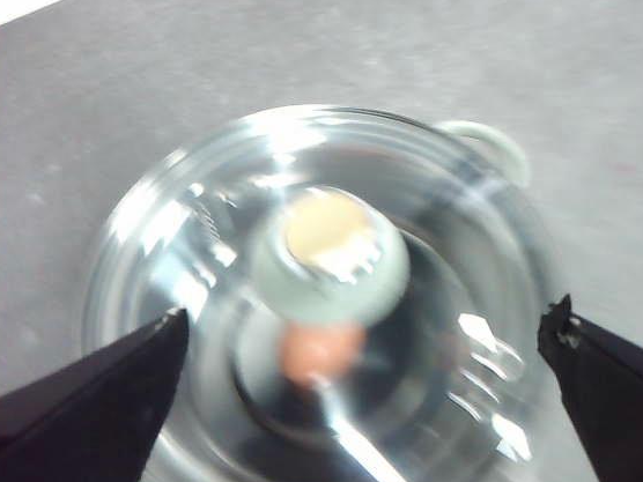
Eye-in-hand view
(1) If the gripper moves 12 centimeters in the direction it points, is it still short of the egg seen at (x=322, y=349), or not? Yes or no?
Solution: yes
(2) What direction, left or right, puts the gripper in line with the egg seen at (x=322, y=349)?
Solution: left
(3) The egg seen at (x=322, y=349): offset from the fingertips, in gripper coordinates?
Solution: 2.8 centimeters to the left; 12.1 centimeters down; 16.5 centimeters forward
